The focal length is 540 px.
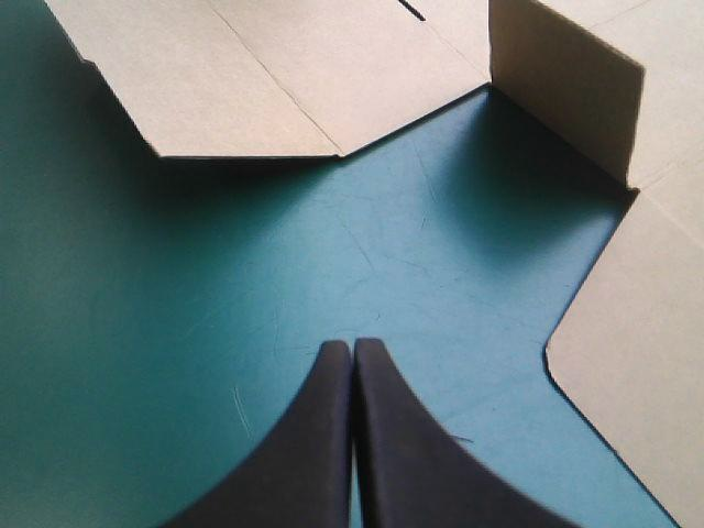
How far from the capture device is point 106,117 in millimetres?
284

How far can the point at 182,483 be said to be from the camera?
0.20 m

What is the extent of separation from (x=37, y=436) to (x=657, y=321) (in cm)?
25.5

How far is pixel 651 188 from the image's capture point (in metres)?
0.28

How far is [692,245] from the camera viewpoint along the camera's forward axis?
26.1 centimetres

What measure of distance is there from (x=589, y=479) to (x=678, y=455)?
38 mm

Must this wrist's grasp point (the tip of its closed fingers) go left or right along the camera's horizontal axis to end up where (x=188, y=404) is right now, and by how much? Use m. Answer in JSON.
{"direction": "left", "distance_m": 0.063}

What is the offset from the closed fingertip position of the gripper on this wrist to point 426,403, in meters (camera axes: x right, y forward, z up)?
(0.030, 0.097, -0.035)

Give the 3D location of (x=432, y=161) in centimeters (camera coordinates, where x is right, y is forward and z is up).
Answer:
(4.4, 28.0, 3.9)

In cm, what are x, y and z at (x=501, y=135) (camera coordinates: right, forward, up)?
(8.2, 29.2, 5.4)

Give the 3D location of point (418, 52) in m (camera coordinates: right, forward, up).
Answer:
(0.042, 0.321, 0.109)

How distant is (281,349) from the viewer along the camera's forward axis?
0.23m

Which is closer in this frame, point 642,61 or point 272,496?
point 272,496

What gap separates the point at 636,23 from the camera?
343mm

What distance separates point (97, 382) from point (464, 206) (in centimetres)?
17.9

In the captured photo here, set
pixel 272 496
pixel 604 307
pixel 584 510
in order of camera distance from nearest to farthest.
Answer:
pixel 272 496 → pixel 584 510 → pixel 604 307

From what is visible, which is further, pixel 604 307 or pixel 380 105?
pixel 380 105

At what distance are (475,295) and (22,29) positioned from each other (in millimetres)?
291

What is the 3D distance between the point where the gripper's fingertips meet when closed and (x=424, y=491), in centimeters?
5.6

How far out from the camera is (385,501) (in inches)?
2.47

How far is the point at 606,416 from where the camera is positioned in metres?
0.22

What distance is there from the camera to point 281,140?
271mm

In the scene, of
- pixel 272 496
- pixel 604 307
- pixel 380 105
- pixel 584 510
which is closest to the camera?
pixel 272 496

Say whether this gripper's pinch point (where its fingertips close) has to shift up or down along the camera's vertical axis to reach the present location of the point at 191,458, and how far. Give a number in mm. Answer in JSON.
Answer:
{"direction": "down", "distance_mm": 50}

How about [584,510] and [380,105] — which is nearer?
[584,510]

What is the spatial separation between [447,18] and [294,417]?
309 mm

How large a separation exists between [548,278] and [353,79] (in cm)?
15.1
